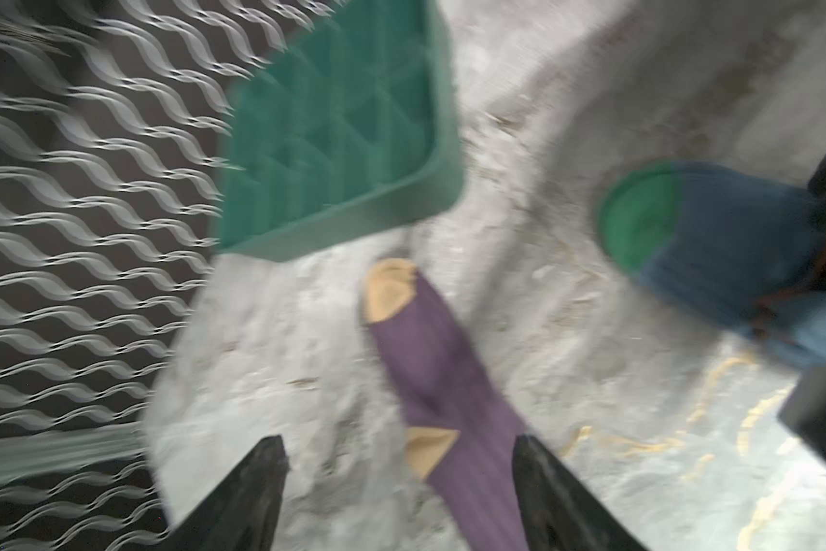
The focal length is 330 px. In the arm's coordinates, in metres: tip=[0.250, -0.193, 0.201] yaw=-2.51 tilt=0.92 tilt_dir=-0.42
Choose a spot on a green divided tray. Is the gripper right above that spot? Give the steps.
Green divided tray: at (345, 155)
Going straight down, the gripper lands at: (535, 409)
Offset right in the image ≈ -0.145 m
Offset up in the image ≈ 0.229 m
Image right, in the arm's axes = (cos(yaw), sin(yaw)) = (cos(-2.51), sin(-2.51)) = (-0.807, -0.590)
Image up, in the arm's axes = (-sin(yaw), cos(yaw)) = (0.590, -0.807)
Move = offset right · image right + offset up · image up = -0.145 · (-0.807, -0.590) + 0.229 · (0.590, -0.807) = (0.252, -0.099) m
Target = tip + move = (0.250, -0.193) + (0.252, -0.099) = (0.502, -0.292) m
Distance to move = √(0.252² + (-0.099)²) = 0.271 m
Lined up (within 0.02 m)? 0.271 ≥ 0.02, so no
